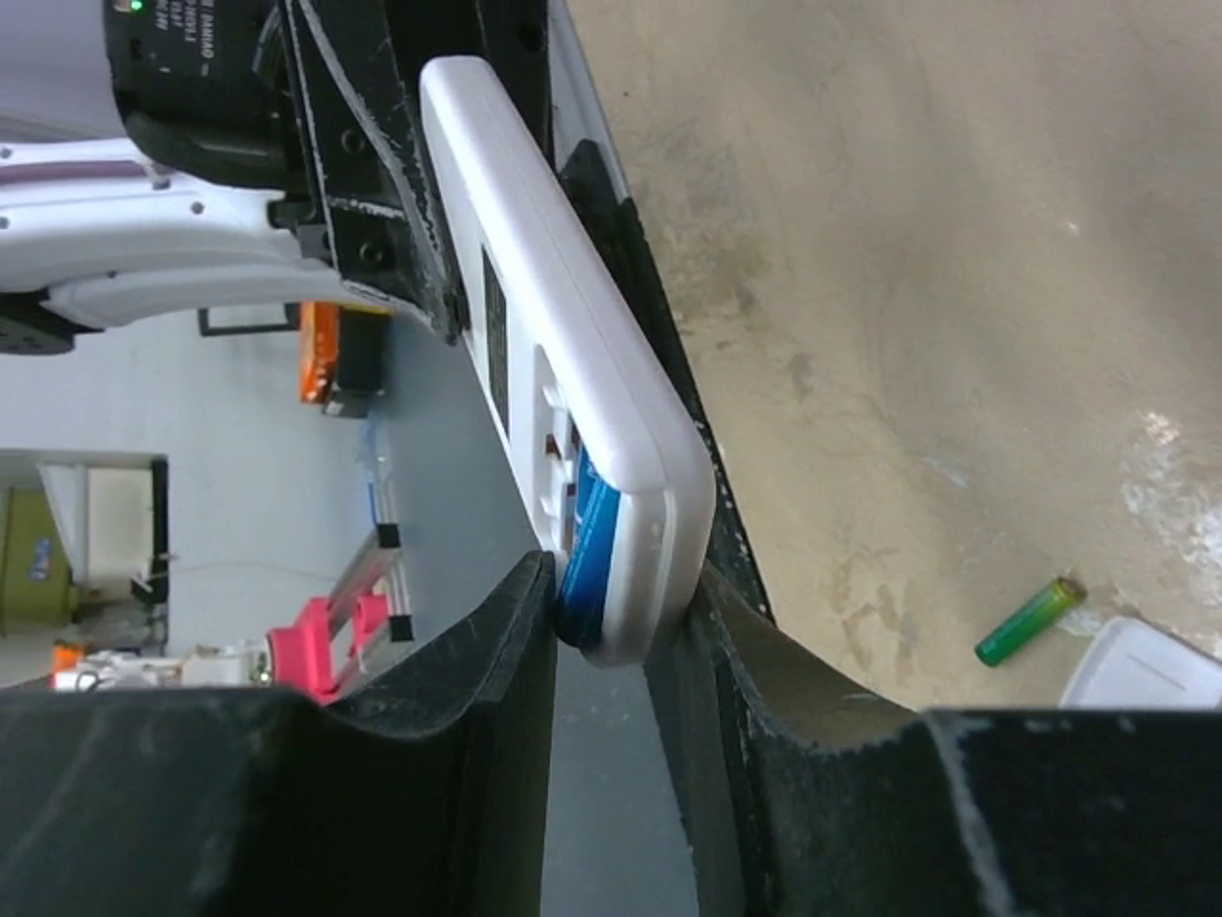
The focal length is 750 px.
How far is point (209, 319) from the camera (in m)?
2.421
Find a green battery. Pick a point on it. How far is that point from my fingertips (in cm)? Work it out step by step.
Where the fingertips would meet: at (619, 560), depth ≈ 14.9 cm
Green battery: at (1062, 593), depth ≈ 25.6 cm
Ahead = object depth − fingertip depth = 25.6 − 14.9 = 10.7 cm
Right of the fingertips ≈ 15.2 cm
Down from the fingertips ≈ 2.4 cm
Distance = √(ahead² + right² + down²) = √(10.7² + 15.2² + 2.4²) = 18.7 cm
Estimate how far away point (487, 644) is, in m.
0.092
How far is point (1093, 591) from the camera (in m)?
0.255
